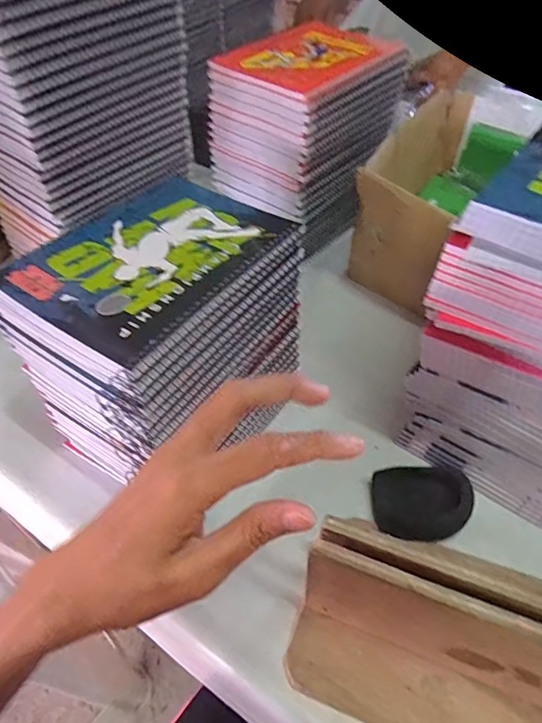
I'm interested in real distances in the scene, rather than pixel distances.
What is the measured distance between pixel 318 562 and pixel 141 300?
0.701ft

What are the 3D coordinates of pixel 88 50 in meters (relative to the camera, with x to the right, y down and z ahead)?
(-0.163, -0.278, 0.443)

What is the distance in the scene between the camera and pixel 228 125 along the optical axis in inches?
23.27

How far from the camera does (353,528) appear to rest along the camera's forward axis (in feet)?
1.06

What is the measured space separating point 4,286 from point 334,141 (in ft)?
1.29

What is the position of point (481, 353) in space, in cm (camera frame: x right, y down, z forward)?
(16.0, -0.6, 37.7)

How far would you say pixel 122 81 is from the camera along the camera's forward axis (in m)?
0.49

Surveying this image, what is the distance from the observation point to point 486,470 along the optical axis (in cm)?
44.7

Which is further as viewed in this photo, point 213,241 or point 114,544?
point 213,241

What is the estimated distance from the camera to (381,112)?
0.61 meters

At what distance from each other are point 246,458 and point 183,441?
0.03 meters

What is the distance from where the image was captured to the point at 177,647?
1.266ft

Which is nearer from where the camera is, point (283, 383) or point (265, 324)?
point (283, 383)

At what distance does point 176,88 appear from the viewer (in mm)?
541

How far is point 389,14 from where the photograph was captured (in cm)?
104.9

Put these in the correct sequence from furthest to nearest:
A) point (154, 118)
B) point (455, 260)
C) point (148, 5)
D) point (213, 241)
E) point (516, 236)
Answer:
1. point (154, 118)
2. point (148, 5)
3. point (213, 241)
4. point (455, 260)
5. point (516, 236)

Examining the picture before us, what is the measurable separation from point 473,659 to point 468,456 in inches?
6.67

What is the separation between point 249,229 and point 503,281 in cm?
19.8

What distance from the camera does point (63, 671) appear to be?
38.53 inches

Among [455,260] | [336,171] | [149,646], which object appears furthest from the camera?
[149,646]

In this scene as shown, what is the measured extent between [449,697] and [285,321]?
0.31 metres

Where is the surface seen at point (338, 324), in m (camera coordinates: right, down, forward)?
(0.088, -0.049, 0.643)

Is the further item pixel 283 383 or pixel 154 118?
pixel 154 118
